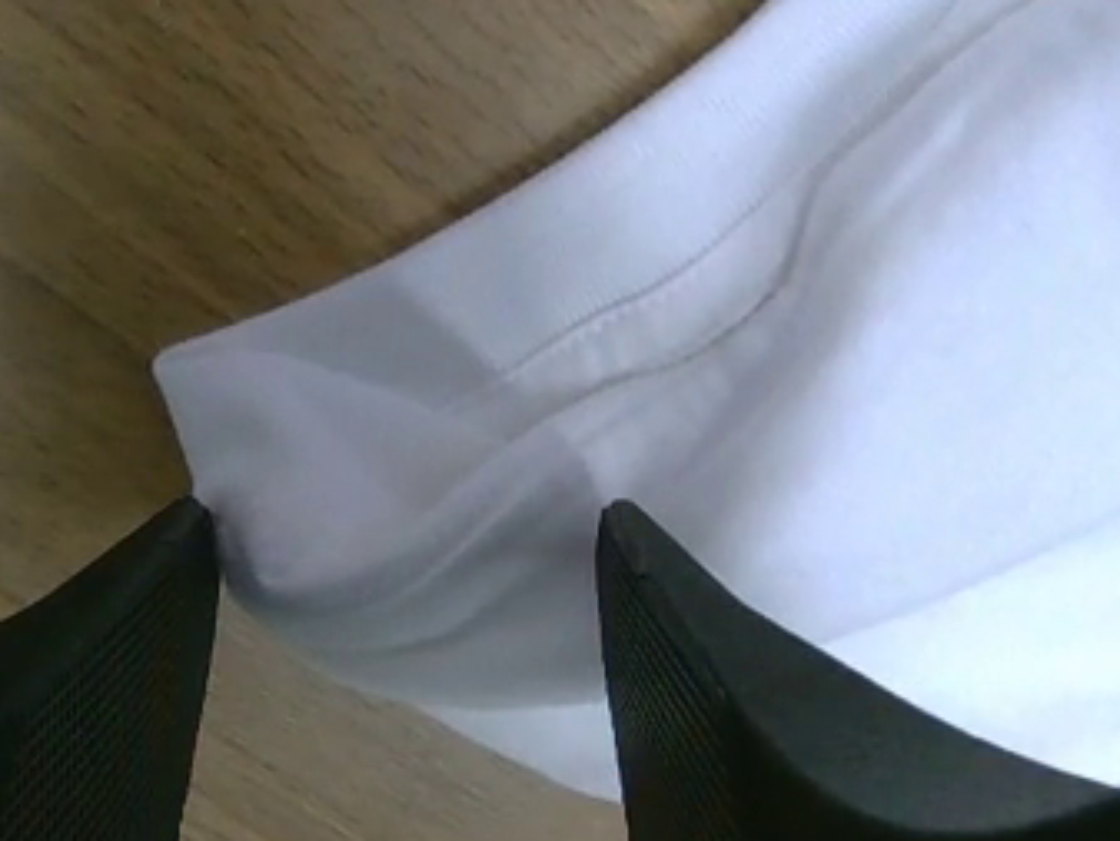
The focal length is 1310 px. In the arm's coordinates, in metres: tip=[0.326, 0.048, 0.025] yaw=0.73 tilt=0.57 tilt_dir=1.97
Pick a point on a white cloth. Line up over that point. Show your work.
White cloth: pixel (1031, 310)
Where the gripper would land: (394, 521)
Offset right in the picture ≈ 0.075 m
Offset up in the picture ≈ 0.023 m
Picture right, in the arm's axes = (cos(yaw), sin(yaw)) = (cos(0.73), sin(0.73)) = (0.745, 0.667)
Picture up, in the arm's axes = (-sin(yaw), cos(yaw)) = (-0.667, 0.745)
Move = offset right × picture right + offset up × picture up = 0.075 × (0.745, 0.667) + 0.023 × (-0.667, 0.745) = (0.041, 0.067) m
Target = tip + move = (0.326, 0.048) + (0.041, 0.067) = (0.367, 0.115) m
Distance to move = √(0.041² + 0.067²) = 0.079 m
Already lined up (within 0.02 m)? 0.079 ≥ 0.02, so no
